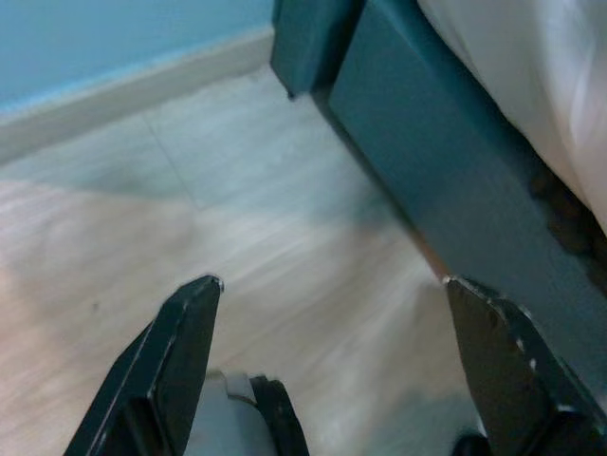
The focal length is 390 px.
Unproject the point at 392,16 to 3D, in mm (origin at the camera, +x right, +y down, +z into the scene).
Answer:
(93, -229, 422)

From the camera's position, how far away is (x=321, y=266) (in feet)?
1.754

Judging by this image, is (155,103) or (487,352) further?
(155,103)

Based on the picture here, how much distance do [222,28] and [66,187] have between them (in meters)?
0.291

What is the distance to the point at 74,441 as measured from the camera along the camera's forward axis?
62mm

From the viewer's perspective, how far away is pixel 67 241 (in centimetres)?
46.4

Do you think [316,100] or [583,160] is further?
[316,100]

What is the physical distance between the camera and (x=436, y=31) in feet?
1.295

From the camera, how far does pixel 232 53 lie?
567 millimetres

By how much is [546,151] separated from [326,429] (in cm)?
37.3

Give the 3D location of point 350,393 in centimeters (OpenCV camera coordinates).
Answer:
(5.3, 20.2, 47.2)

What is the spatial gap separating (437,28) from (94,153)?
442 millimetres

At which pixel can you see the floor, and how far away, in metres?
(191, 208), 0.520 metres

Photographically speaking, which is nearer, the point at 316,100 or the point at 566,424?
the point at 566,424

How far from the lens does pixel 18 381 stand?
41.1 cm

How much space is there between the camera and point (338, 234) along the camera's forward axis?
22.05 inches

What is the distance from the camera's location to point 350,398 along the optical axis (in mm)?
470

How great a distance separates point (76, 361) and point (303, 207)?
334 mm
